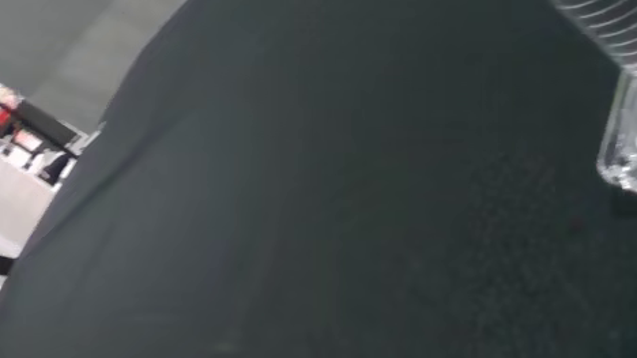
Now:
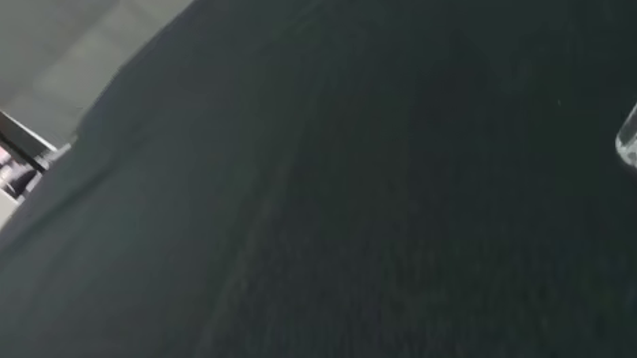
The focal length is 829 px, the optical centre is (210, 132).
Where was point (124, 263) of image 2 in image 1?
[160, 241]
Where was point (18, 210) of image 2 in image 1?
[55, 198]
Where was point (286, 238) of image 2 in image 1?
[304, 208]
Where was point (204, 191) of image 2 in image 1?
[228, 168]
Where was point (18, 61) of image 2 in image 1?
[40, 50]
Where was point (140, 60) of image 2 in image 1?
[158, 42]
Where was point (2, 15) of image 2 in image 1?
[19, 6]
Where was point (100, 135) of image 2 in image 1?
[126, 119]
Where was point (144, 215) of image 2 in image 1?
[175, 195]
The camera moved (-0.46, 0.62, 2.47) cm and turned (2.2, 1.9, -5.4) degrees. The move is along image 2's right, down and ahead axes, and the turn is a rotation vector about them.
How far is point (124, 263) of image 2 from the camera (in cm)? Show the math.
Match in image 1: (160, 241)
Lens distortion: small
Corrected for the turn = (160, 241) rotated by (-2.2, -1.9, 5.4) degrees = (120, 267)
Shift in x = 120 − 124 = -4 px, too small to triangulate
Estimated depth ≈ 40.9 cm
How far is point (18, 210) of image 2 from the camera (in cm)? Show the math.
Match in image 1: (55, 198)
Lens distortion: small
Corrected for the turn = (55, 198) rotated by (-2.2, -1.9, 5.4) degrees = (19, 214)
Shift in y = 214 − 210 = 4 px, too small to triangulate
Estimated depth ≈ 80.3 cm
